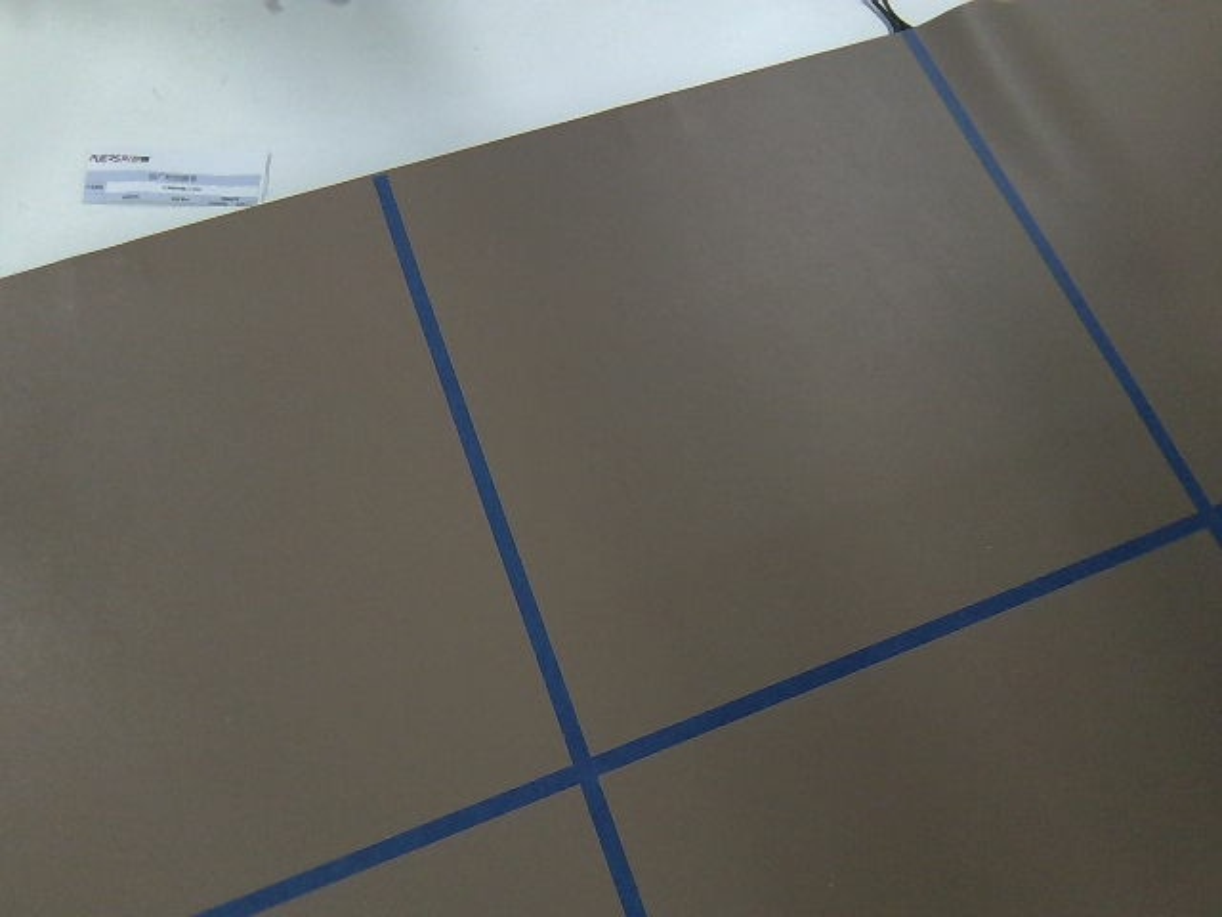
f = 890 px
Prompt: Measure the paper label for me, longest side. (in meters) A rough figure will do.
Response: 0.14

